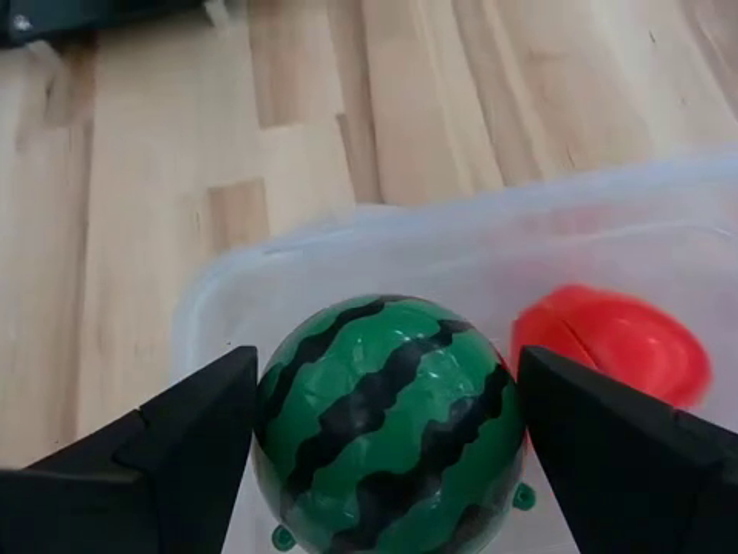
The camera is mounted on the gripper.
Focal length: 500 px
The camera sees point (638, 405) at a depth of 7.8 centimetres.
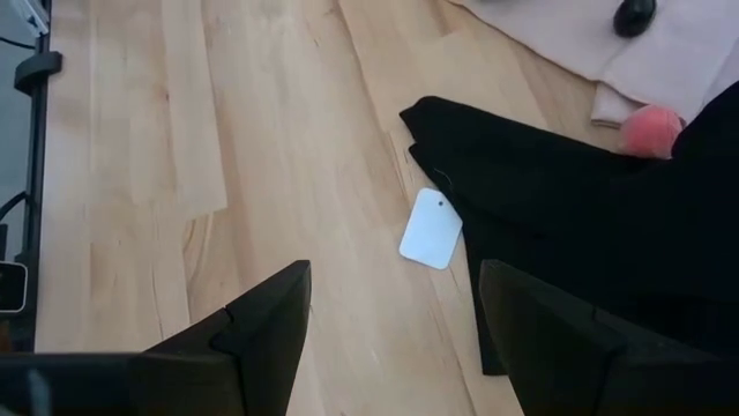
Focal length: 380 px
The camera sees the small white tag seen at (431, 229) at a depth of 26.2 centimetres.
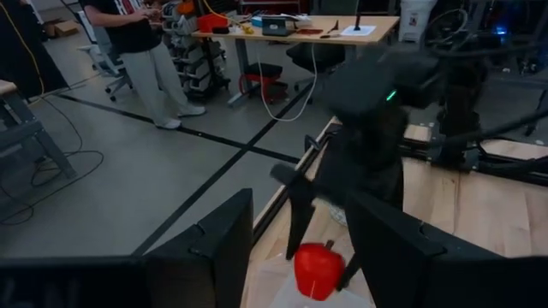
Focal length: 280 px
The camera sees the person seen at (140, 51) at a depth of 236.7 centimetres.
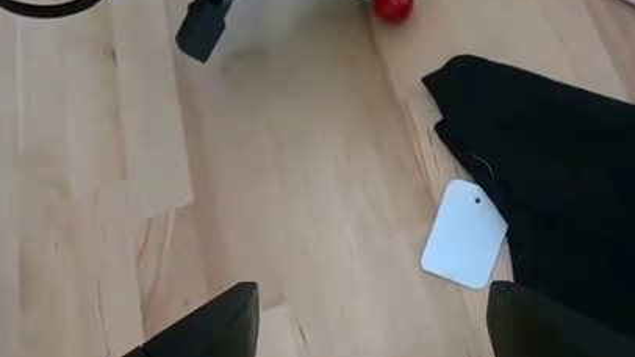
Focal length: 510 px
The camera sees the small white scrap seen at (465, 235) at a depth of 26.1 centimetres.
